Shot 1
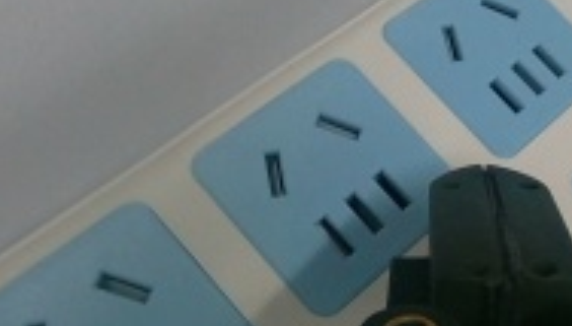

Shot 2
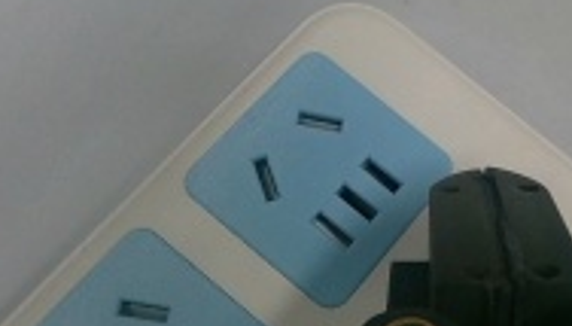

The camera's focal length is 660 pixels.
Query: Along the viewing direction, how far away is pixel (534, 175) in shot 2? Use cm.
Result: 11.4
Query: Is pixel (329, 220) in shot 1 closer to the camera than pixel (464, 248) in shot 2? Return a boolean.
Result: False
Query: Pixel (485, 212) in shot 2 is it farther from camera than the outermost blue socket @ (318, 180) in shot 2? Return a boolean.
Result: False
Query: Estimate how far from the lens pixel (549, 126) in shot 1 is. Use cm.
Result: 11.7
